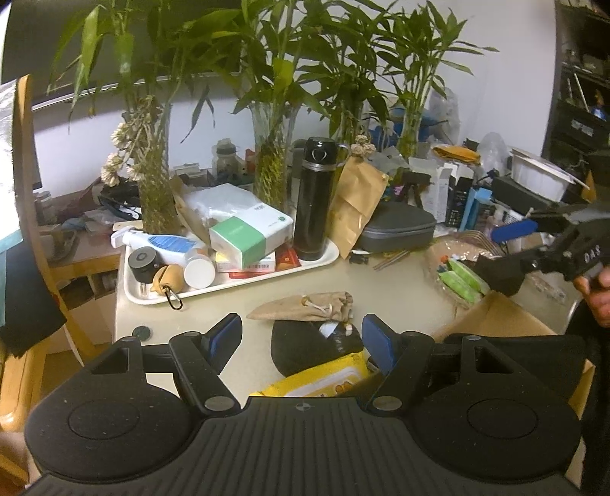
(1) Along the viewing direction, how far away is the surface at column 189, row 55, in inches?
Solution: About 15.2in.
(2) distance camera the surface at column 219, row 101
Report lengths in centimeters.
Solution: About 92.1cm.
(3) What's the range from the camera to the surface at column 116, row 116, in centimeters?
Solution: About 77.9cm.
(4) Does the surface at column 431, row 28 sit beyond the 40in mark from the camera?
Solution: No.
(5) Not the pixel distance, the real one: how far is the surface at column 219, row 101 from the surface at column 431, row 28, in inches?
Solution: About 30.5in.
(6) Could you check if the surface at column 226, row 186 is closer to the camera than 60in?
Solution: Yes.
